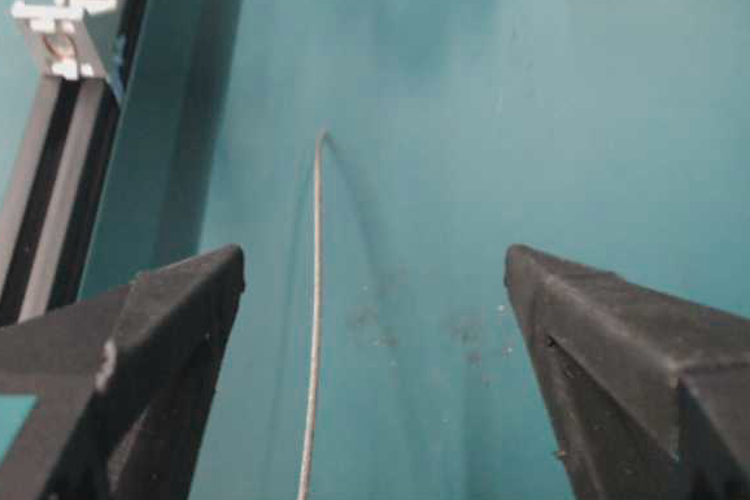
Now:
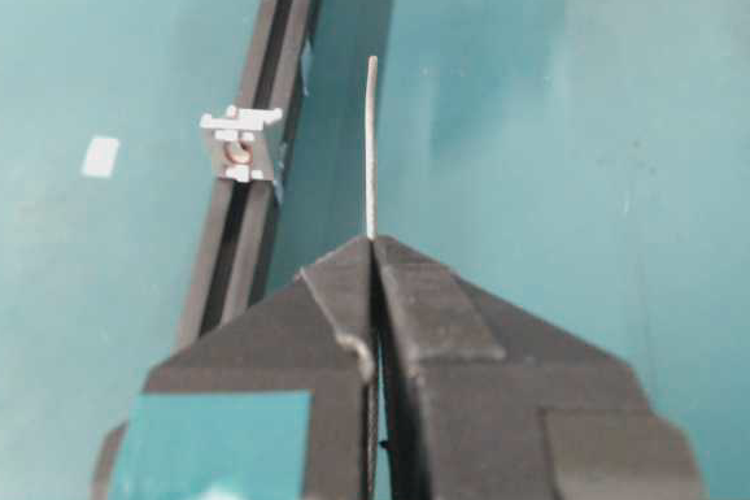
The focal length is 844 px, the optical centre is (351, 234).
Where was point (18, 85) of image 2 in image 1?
out of view
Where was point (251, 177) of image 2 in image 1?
[80, 73]
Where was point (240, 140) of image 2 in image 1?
[61, 31]
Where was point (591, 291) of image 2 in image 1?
[455, 198]
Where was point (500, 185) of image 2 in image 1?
[366, 84]
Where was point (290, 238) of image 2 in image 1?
[137, 141]
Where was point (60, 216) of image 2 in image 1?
out of view
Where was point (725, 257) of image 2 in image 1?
[595, 162]
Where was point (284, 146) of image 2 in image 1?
[123, 38]
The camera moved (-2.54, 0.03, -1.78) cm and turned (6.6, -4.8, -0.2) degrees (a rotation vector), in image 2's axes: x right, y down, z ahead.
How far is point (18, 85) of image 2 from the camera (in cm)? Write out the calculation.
Match in image 1: out of view, so can't triangulate
Depth ~ 35.0 cm
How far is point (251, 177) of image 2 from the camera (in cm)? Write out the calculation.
Match in image 1: (80, 73)
Lens distortion: small
Without the rotation = (80, 73) rotated by (-6.6, 4.8, 0.2) degrees = (160, 174)
Parallax in x = 160 - 251 = -91 px
Pixels from centre = 160 - 351 = -191 px
Depth = (focal length * move right - pixels from centre * move ahead) / parallax = (844 * (-2.54) - (-191) * (-1.78)) / (-91) = (-2143.76 - 339.98) / (-91) = -2483.74 / (-91) = 27.3 cm
